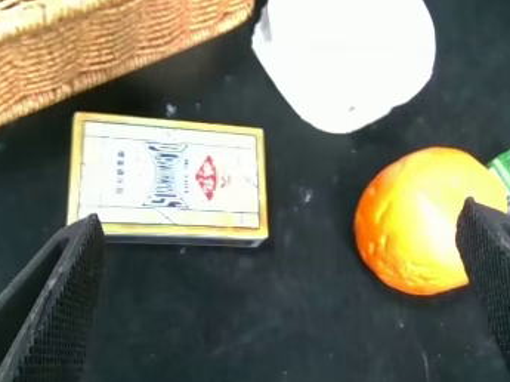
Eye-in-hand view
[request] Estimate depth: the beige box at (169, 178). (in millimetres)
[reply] 235 millimetres
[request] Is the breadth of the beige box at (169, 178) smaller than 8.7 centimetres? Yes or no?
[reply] Yes
